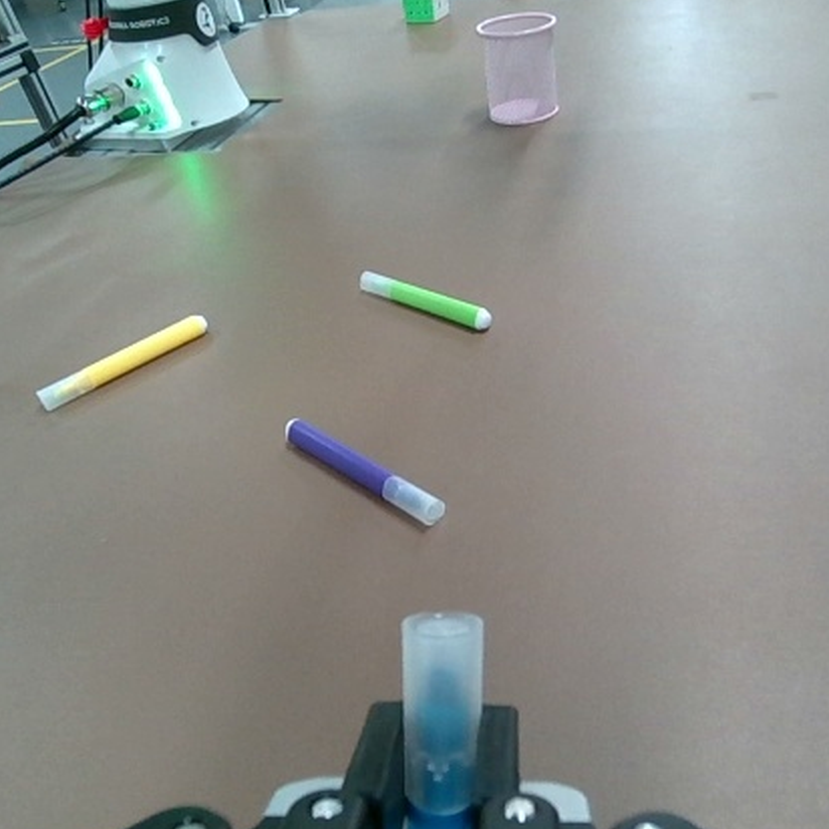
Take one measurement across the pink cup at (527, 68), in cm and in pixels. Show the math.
True size ≈ 8.0 cm
Opposite edges: (485, 73), (555, 65)
Apparent size = √((555 − 485)² + (73 − 65)²) = 70 px
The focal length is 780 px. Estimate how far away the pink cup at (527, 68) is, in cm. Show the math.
Depth = focal length × true size ÷ apparent size = 780 × 8.0 ÷ 70 = 89.1 cm
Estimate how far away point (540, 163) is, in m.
0.80
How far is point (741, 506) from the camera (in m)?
0.41
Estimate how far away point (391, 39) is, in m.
1.29
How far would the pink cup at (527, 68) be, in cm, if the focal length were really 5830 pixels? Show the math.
Depth = focal length × true size ÷ apparent size = 5830 × 8.0 ÷ 70 = 666.3 cm
